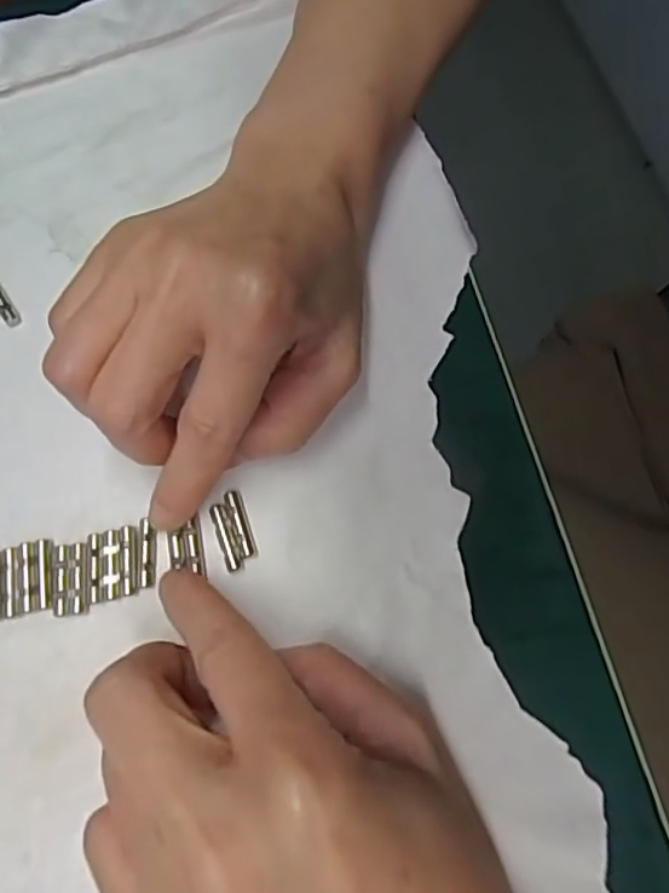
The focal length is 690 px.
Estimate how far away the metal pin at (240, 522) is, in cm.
20.9
